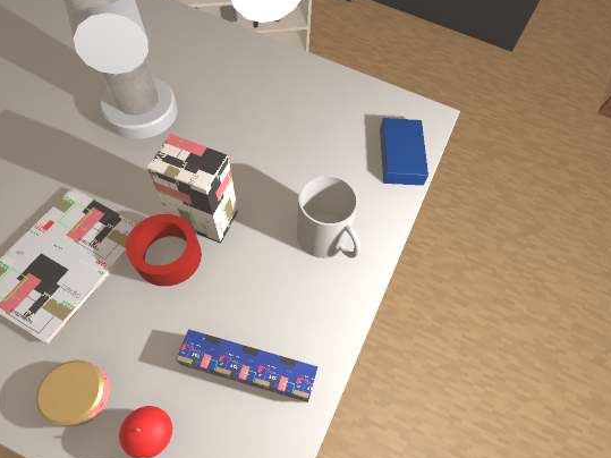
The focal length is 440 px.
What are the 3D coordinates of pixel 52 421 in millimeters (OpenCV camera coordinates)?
(-328, 253, 573)

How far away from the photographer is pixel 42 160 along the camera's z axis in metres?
0.81

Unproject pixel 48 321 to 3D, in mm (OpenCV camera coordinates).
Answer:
(-377, 139, 658)

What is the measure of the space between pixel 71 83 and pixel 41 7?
0.796 feet

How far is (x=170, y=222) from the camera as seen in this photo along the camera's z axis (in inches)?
27.93

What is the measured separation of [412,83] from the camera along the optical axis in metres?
2.07

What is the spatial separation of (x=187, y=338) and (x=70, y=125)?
496 mm

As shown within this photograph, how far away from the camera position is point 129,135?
0.84 metres

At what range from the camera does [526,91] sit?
208.4cm

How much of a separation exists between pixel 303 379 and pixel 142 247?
33.3 cm

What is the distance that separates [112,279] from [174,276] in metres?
0.11

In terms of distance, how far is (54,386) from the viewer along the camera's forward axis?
59.3cm

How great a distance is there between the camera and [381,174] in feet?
2.74

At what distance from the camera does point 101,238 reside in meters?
0.73

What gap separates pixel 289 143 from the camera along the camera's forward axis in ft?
2.82

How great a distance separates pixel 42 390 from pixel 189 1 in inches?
65.04

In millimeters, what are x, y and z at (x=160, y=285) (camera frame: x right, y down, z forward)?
(-227, 91, 702)
